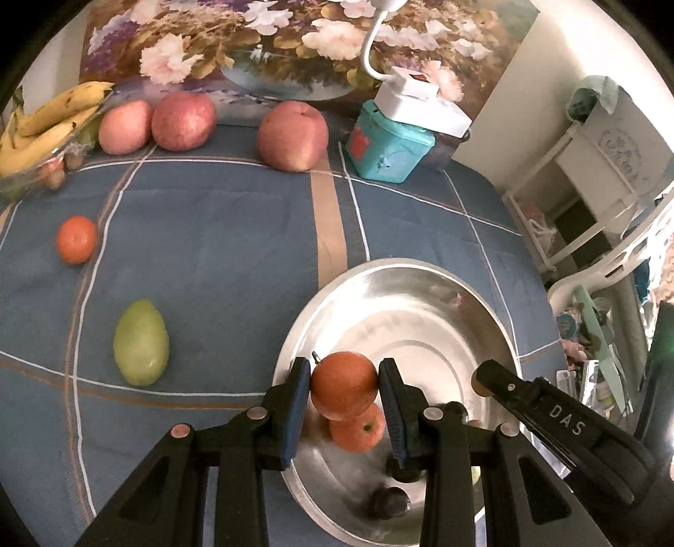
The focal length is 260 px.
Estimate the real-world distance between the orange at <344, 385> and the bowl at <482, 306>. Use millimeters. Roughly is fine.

Approximately 177 mm.

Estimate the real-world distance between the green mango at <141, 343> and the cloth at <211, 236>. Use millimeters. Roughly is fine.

Approximately 102 mm.

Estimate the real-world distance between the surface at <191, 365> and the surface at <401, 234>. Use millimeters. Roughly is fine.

Approximately 222 mm.

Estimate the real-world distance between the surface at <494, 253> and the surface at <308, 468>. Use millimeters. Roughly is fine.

Approximately 356 mm.

